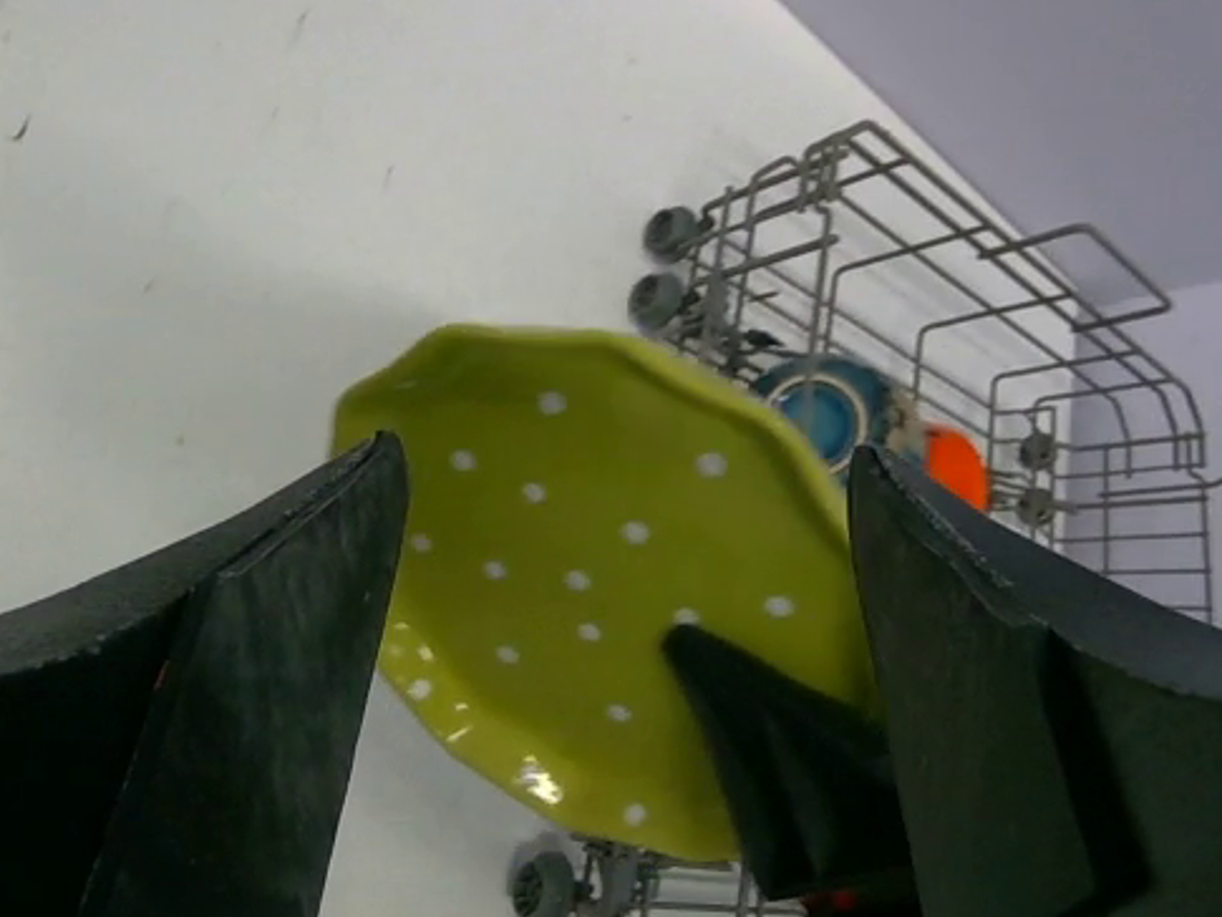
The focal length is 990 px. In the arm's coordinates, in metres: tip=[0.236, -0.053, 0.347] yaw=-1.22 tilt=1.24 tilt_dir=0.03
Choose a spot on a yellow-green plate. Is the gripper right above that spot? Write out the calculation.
Yellow-green plate: at (608, 495)
Going straight down, the gripper lands at: (75, 522)
Gap right in the picture ≈ 0.084 m
Gap up in the picture ≈ 0.005 m
Picture right, in the arm's axes = (cos(yaw), sin(yaw)) = (cos(-1.22), sin(-1.22)) = (0.344, -0.939)
Picture up, in the arm's axes = (-sin(yaw), cos(yaw)) = (0.939, 0.344)
Move = gap right · picture right + gap up · picture up = 0.084 · (0.344, -0.939) + 0.005 · (0.939, 0.344) = (0.034, -0.077) m
Target = tip + move = (0.236, -0.053) + (0.034, -0.077) = (0.270, -0.130) m
Distance to move = √(0.034² + (-0.077)²) = 0.084 m
Lined up (within 0.02 m)? 0.084 ≥ 0.02, so no
